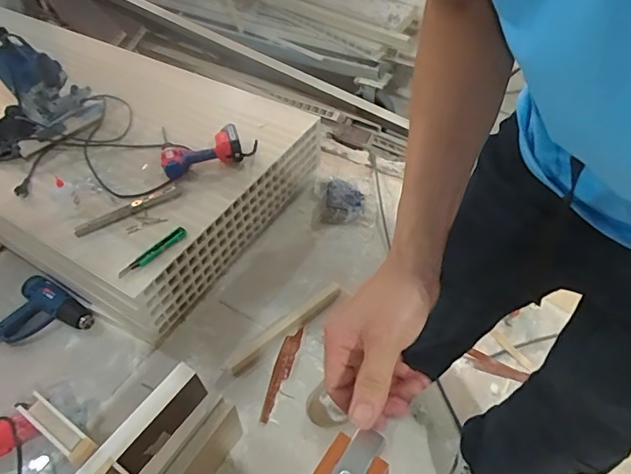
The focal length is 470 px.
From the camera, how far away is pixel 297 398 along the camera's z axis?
46.62 inches

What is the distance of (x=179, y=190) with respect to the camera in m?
1.324

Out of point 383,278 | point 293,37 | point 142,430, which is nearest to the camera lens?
point 383,278

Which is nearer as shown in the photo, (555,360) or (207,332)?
(555,360)

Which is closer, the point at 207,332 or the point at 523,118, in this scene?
the point at 523,118

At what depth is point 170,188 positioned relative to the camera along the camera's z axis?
1.322 m

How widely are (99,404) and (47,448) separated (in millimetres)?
143

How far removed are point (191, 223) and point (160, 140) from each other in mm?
542

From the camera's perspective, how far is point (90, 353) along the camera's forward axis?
128.9 cm

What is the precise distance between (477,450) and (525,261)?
0.524m

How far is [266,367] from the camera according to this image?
1243 millimetres

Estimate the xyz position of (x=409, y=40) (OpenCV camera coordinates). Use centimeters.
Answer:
(35.3, -74.4, 175.6)

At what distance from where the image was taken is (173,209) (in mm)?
1274

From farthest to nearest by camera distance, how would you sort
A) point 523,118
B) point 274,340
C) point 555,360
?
point 274,340 → point 555,360 → point 523,118

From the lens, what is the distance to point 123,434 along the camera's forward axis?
34.09 inches

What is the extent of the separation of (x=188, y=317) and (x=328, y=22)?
1399 millimetres

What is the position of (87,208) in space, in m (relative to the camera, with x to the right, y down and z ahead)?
(-0.616, -0.078, 1.269)

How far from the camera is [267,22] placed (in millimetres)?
2242

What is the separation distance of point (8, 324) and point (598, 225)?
1.421 m

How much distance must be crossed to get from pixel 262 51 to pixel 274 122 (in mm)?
866

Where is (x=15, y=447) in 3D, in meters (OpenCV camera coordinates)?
(-0.680, 0.475, 1.092)

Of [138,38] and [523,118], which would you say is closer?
[523,118]

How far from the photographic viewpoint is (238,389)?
3.953 ft
